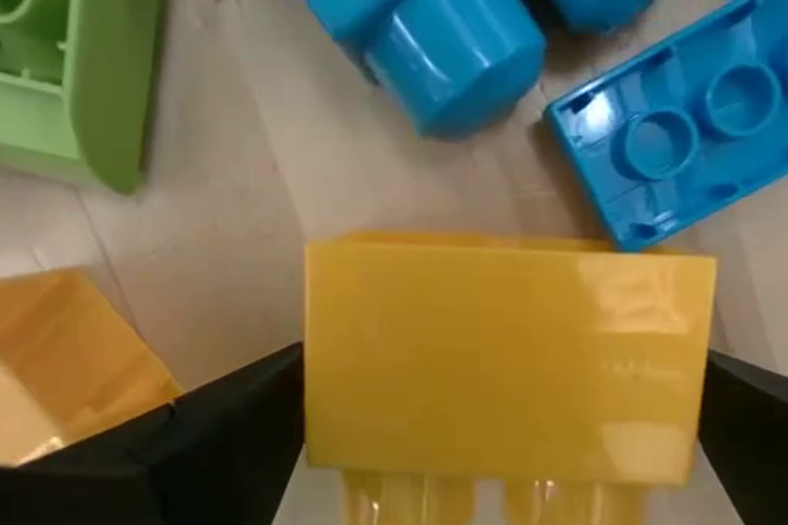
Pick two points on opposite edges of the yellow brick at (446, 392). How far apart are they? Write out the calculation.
Real size ~ 6.3 cm
Opposite edges: (305, 392), (702, 392)
Apparent size = 702 - 305 = 397 px
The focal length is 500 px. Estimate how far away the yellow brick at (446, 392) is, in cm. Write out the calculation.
Depth = focal length * real size / apparent size = 500 * 6.3 / 397 = 7.9 cm
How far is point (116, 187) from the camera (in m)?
0.100
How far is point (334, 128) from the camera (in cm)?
10.4
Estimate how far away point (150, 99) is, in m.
0.105
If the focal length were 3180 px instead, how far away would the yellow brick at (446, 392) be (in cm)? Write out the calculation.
Depth = focal length * real size / apparent size = 3180 * 6.3 / 397 = 50.5 cm
